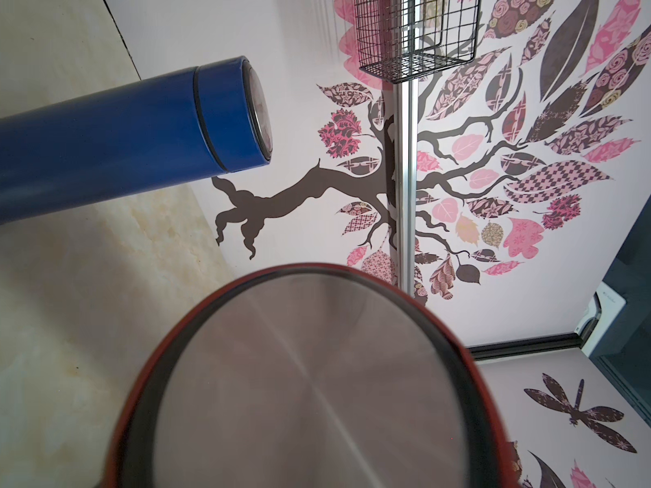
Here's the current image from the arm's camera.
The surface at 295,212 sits 60.0cm from the camera.
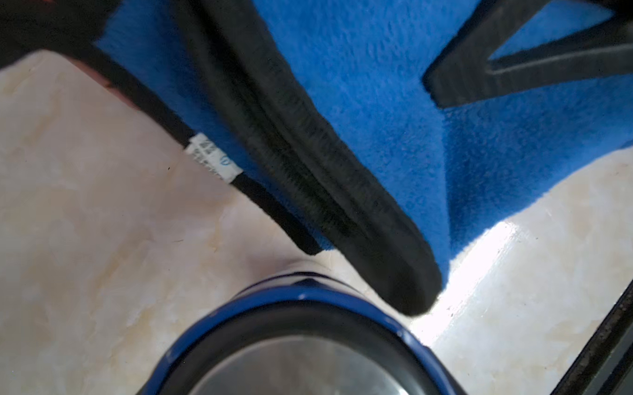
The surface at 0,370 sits 25.2cm from the camera.
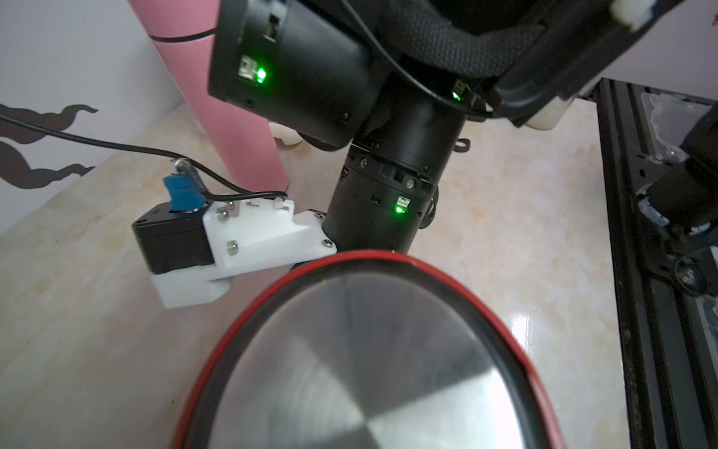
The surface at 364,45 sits 9.6cm from the camera.
